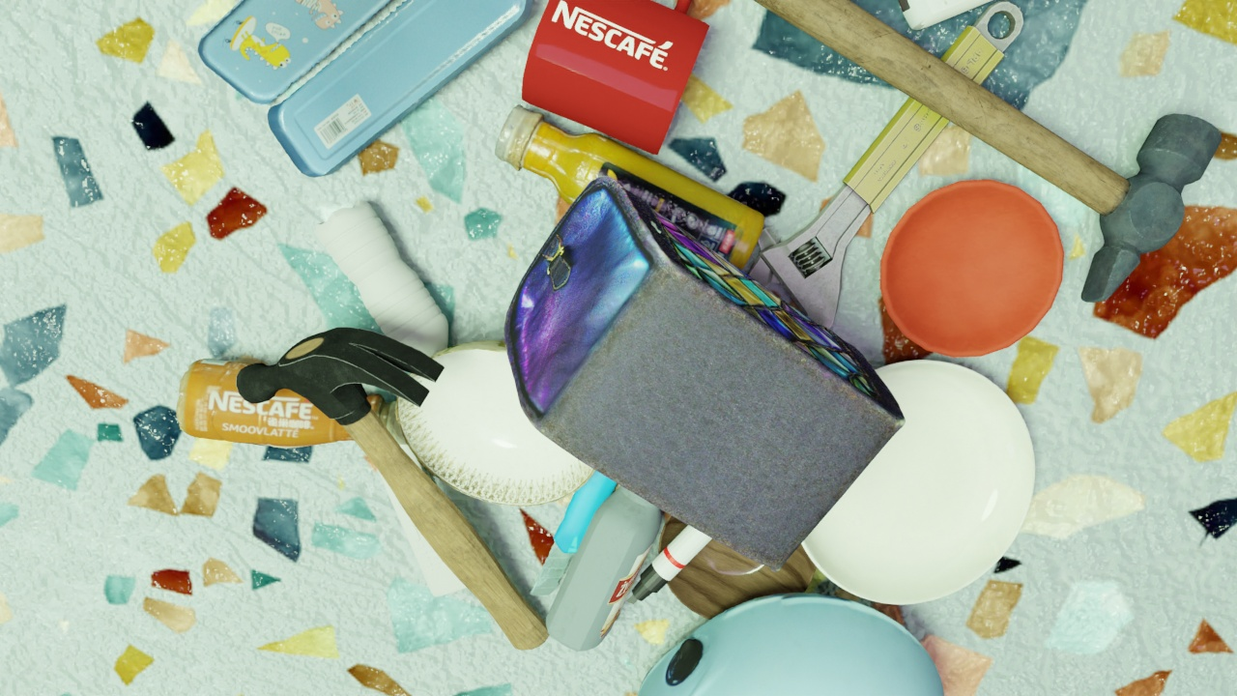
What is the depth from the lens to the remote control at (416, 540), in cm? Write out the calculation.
Opposite edges: (400, 443), (455, 592)
Real size across the view ≈ 12.6 cm
Size in pixels = √((455 − 400)² + (592 − 443)²) = 159 px
Focal length ≈ 890 px
Distance from the camera = focal length × real size ÷ size in pixels = 890 × 12.6 ÷ 159 = 70.5 cm
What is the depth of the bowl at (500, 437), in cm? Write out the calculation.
Opposite edges: (440, 352), (549, 503)
Real size across the view ≈ 13.3 cm
Size in pixels = √((549 − 440)² + (503 − 352)²) = 186 px
Distance from the camera = focal length × real size ÷ size in pixels = 890 × 13.3 ÷ 186 = 63.6 cm
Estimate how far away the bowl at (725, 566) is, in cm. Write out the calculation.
Opposite edges: (658, 546), (810, 583)
Real size across the view ≈ 12.0 cm
Size in pixels = √((810 − 658)² + (583 − 546)²) = 156 px
Distance from the camera = focal length × real size ÷ size in pixels = 890 × 12.0 ÷ 156 = 68.5 cm
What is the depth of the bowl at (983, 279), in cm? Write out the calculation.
Opposite edges: (880, 268), (1063, 268)
Real size across the view ≈ 12.8 cm
Size in pixels = 1063 − 880 = 183 px
Distance from the camera = focal length × real size ÷ size in pixels = 890 × 12.8 ÷ 183 = 62.3 cm
